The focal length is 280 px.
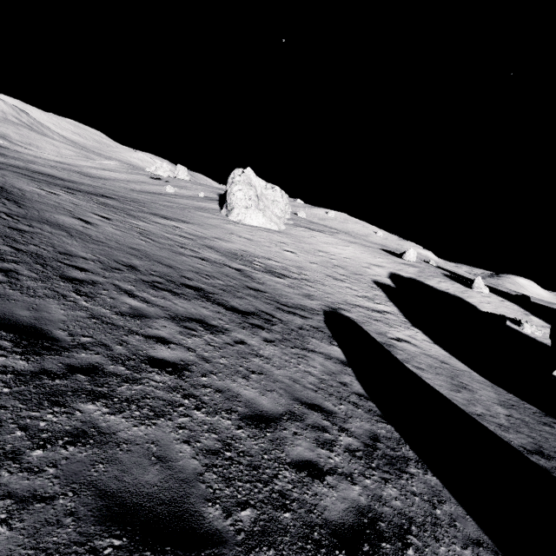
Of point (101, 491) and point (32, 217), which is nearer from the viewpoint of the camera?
point (101, 491)

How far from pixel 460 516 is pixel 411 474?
0.87m

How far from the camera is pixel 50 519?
2.45m

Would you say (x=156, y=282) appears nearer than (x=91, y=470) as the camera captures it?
No

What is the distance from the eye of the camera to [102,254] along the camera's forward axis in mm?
10305

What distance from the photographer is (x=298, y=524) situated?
11.4ft

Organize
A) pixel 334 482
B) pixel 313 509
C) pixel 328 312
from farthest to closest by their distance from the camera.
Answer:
pixel 328 312 → pixel 334 482 → pixel 313 509

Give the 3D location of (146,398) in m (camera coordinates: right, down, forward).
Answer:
(-2.10, 1.92, 4.43)

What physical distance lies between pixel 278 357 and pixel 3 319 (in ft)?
19.9

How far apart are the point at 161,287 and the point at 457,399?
1195 centimetres

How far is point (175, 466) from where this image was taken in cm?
351

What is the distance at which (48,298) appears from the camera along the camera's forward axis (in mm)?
6074

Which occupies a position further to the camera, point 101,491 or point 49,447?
point 49,447

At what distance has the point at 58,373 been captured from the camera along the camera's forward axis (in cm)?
414

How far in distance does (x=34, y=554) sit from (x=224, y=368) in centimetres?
421

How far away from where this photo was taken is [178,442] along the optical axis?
12.7ft

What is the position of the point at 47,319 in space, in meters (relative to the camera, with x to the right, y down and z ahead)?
(-4.40, 0.79, 5.31)

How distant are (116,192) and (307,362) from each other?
124 ft

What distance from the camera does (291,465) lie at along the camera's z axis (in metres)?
4.38

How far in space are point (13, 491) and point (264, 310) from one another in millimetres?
9761

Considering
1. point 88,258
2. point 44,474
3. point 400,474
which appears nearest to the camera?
point 44,474

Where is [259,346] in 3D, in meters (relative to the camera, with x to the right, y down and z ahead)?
(-0.56, 2.06, 8.40)

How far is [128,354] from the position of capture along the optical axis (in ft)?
17.5
